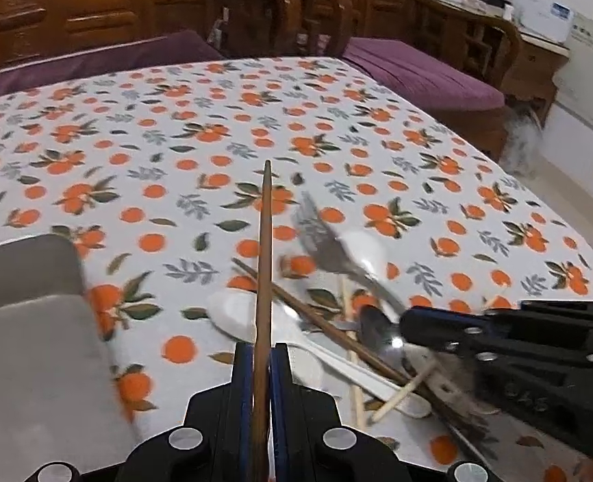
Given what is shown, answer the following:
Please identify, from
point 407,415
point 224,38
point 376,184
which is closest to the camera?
point 407,415

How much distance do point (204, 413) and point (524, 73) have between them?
68.01 inches

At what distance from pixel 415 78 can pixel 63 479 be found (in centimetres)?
113.0

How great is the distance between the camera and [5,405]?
19.0cm

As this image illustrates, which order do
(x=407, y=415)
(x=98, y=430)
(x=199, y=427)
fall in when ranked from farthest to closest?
(x=407, y=415) → (x=98, y=430) → (x=199, y=427)

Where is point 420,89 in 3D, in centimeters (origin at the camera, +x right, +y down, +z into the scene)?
(32.0, -38.2, 98.9)

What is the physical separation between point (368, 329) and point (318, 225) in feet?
0.394

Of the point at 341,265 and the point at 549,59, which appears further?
the point at 549,59

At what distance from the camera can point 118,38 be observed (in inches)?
41.95

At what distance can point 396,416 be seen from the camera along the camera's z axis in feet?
0.768

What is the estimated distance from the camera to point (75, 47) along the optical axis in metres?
1.014

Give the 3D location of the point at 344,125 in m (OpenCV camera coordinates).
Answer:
(0.063, -0.149, 0.528)

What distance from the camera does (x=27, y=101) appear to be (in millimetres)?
495

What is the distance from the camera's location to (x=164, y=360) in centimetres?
24.0

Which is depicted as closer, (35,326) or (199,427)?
(199,427)

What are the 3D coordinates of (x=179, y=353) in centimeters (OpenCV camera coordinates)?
(-7.1, 6.9, 24.6)

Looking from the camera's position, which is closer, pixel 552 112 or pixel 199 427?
pixel 199 427

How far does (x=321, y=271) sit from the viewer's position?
319 millimetres

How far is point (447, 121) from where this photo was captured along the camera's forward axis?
3.504 ft

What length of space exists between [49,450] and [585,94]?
196.2 centimetres

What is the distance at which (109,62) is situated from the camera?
3.045ft

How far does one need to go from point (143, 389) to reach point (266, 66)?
0.594 metres

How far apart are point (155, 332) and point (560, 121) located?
1.900 meters
